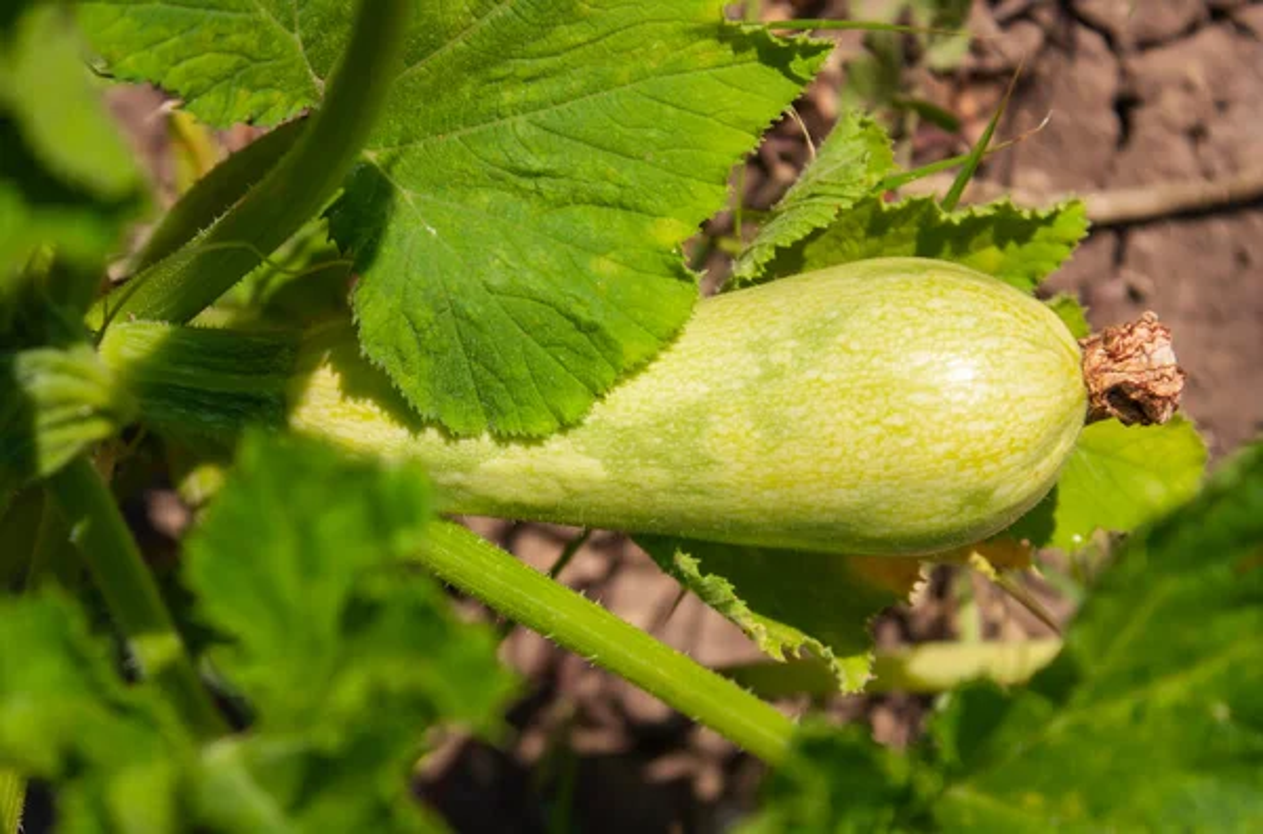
depth to the plant stem @ (605,641)	49.4 cm
farther object (the young zucchini | the green leaf @ (331,599))	the young zucchini
line length the dried flower remnant on fruit @ (1133,373) to the green leaf @ (331,599)	24.3 cm
